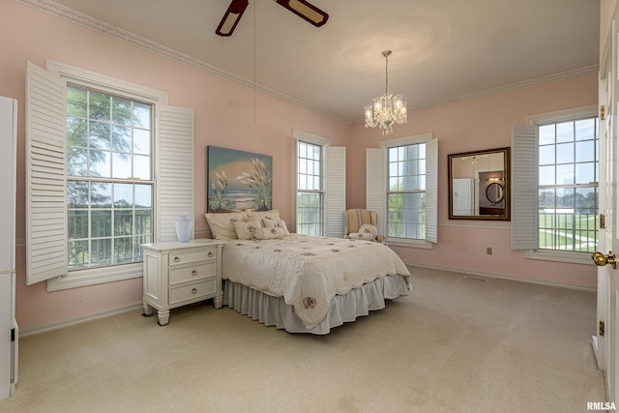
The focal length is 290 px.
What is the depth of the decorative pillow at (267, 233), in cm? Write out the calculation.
Edges: (253, 234), (285, 233)
Actual size: about 40.5 cm
Size in pixels = sqrt((285 - 253)^2 + (234 - 233)^2) = 32 px
Distance = focal length * actual size / size in pixels = 290 * 40.5 / 32 = 367.0 cm
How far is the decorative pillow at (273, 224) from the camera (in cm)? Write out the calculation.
Edges: (261, 221), (289, 231)
Actual size: about 40.4 cm
Size in pixels = sqrt((289 - 261)^2 + (231 - 221)^2) = 30 px
Distance = focal length * actual size / size in pixels = 290 * 40.4 / 30 = 390.5 cm
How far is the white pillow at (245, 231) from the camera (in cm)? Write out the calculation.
Edges: (234, 227), (261, 227)
Actual size: about 35.3 cm
Size in pixels = 261 - 234 = 27 px
Distance = focal length * actual size / size in pixels = 290 * 35.3 / 27 = 379.1 cm
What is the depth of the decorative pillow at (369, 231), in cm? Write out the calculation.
Edges: (358, 231), (377, 231)
Actual size: about 34.6 cm
Size in pixels = 377 - 358 = 19 px
Distance = focal length * actual size / size in pixels = 290 * 34.6 / 19 = 528.1 cm
